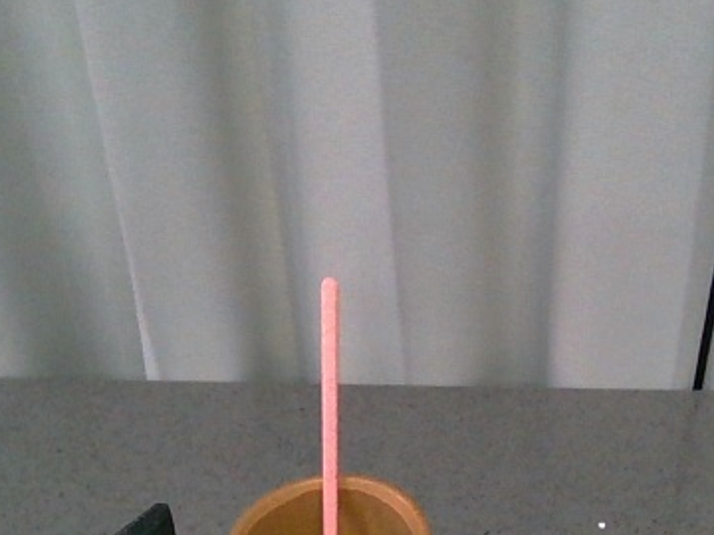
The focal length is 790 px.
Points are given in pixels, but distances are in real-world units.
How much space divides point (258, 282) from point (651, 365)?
12.74 inches

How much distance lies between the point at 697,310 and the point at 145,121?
430mm

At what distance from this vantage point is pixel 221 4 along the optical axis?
0.552 meters

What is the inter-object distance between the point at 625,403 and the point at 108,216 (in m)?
0.434

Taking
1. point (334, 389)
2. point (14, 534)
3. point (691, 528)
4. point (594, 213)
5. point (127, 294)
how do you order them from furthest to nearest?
point (127, 294)
point (594, 213)
point (14, 534)
point (691, 528)
point (334, 389)

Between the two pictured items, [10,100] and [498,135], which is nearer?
[498,135]

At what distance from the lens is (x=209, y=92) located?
57.2 centimetres

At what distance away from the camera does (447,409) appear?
61.2 centimetres

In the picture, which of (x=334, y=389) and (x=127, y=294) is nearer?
(x=334, y=389)

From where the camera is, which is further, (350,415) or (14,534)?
(350,415)

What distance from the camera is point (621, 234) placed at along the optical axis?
56.9 centimetres

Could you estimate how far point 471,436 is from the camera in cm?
57.7

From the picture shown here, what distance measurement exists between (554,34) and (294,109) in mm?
183

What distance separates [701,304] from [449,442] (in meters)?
0.224

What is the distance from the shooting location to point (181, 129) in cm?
57.8

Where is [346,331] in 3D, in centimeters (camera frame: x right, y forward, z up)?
(-0.8, 63.5, -5.2)

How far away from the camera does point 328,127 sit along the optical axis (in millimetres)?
561

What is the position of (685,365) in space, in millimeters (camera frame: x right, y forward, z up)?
(264, 612, -78)

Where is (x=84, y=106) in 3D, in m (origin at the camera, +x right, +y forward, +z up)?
(-0.197, 0.607, 0.116)

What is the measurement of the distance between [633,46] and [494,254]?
0.179 meters

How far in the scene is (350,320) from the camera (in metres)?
0.629

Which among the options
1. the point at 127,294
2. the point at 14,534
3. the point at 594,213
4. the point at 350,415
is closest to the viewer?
the point at 14,534

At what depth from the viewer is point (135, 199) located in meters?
0.603
